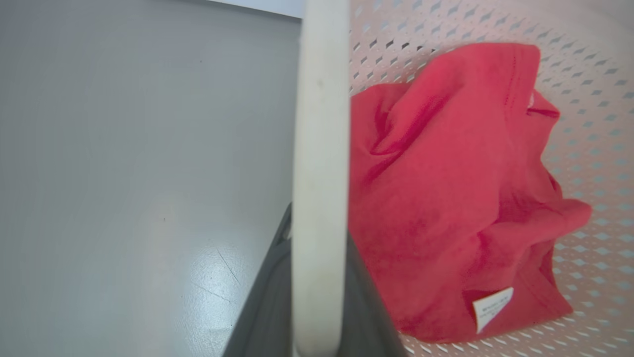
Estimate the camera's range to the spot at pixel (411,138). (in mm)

141 mm

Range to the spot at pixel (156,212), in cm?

18.3 cm

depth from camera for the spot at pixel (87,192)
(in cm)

17.6 cm

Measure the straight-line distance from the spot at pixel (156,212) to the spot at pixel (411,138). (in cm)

19.1 cm

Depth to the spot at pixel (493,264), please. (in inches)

5.1 in

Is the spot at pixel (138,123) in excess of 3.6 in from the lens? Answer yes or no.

yes

